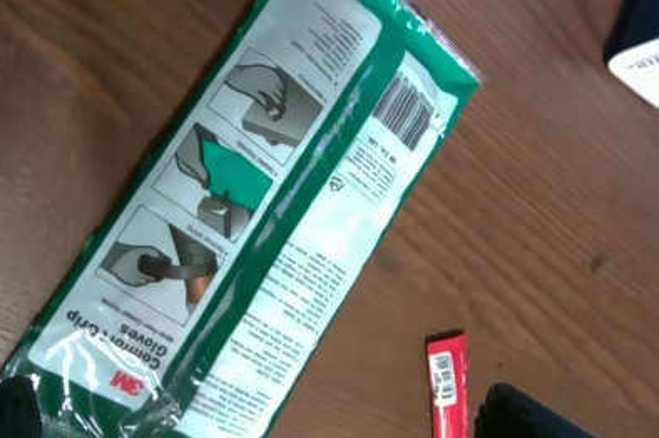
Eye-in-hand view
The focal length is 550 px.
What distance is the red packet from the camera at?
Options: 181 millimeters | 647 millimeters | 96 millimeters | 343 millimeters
343 millimeters
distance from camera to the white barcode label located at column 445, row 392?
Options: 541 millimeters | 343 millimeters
343 millimeters
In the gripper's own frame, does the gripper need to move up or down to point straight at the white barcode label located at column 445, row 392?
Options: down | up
down
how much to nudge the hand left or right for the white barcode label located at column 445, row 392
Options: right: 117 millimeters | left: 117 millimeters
right: 117 millimeters
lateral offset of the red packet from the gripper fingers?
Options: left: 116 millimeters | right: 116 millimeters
right: 116 millimeters
